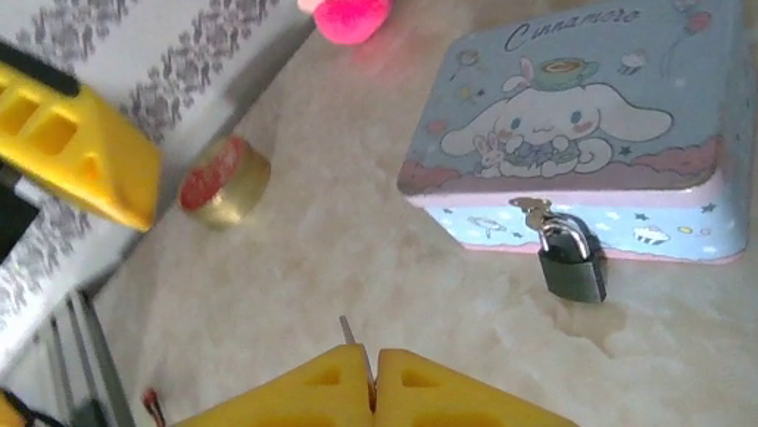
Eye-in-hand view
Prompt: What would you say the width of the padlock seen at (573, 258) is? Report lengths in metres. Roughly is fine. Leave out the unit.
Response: 0.03

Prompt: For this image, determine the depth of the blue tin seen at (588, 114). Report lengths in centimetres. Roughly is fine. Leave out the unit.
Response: 29

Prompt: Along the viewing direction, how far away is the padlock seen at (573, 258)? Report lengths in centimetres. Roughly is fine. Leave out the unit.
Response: 30

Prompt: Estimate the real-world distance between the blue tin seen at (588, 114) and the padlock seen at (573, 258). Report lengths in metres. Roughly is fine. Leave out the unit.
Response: 0.08

